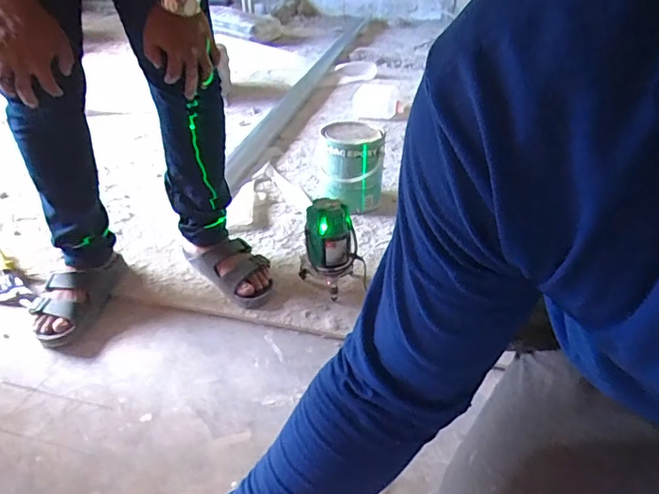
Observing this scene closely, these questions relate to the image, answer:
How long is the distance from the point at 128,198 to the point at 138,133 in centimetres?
50.9

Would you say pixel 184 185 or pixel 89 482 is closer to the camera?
pixel 89 482

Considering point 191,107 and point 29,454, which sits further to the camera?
point 191,107

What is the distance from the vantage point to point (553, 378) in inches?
18.77

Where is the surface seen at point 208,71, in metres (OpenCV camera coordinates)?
(-0.257, -0.372, 1.091)

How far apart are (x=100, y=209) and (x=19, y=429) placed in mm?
443

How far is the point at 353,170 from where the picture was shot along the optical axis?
1.302m

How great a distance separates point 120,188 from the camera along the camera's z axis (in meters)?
1.447

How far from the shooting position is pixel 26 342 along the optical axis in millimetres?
926

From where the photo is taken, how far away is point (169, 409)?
81.0 cm

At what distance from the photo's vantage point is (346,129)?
1.397m

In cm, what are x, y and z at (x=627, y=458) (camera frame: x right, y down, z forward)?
(23.8, 16.9, 41.1)

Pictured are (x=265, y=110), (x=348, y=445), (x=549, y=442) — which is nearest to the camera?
(x=348, y=445)

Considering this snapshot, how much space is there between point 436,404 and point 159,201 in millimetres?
1142

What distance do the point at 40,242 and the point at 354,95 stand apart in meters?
1.656

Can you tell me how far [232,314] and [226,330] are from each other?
0.112 feet

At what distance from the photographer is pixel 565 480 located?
0.433 m

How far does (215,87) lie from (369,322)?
81.4 cm

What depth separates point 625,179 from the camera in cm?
19.6

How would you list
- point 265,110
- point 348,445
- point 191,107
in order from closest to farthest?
point 348,445, point 191,107, point 265,110

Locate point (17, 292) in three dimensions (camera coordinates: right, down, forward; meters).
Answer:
(-0.626, 0.091, 1.032)

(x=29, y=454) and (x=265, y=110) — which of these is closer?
(x=29, y=454)

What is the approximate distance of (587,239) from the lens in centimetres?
21.7
